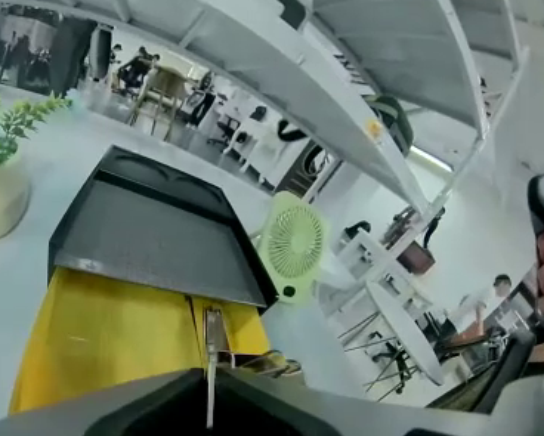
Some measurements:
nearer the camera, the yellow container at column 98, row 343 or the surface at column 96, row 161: The yellow container at column 98, row 343
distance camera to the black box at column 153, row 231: 0.202 m
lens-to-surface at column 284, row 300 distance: 0.357 m
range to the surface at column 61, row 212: 0.204 m
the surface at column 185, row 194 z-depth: 0.295 m
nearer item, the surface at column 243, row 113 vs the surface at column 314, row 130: The surface at column 314, row 130
